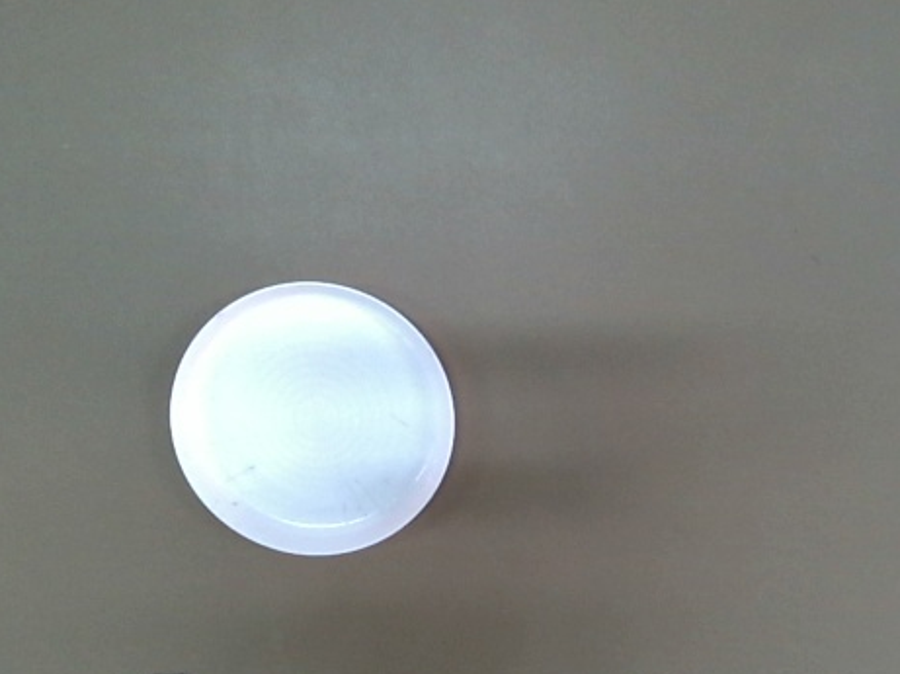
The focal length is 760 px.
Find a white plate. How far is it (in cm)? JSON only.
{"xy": [311, 401], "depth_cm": 50.8}
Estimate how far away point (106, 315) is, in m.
0.491
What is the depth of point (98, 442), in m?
0.511
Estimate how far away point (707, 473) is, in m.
0.537
